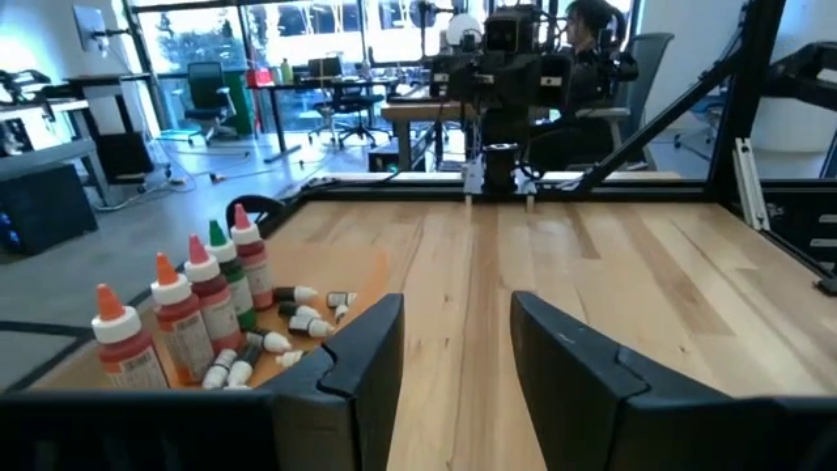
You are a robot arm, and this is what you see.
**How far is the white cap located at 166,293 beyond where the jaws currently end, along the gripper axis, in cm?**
approximately 20.5 cm

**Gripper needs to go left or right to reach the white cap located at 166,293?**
left

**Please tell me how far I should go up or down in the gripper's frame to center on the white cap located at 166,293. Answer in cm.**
down by 10.0 cm

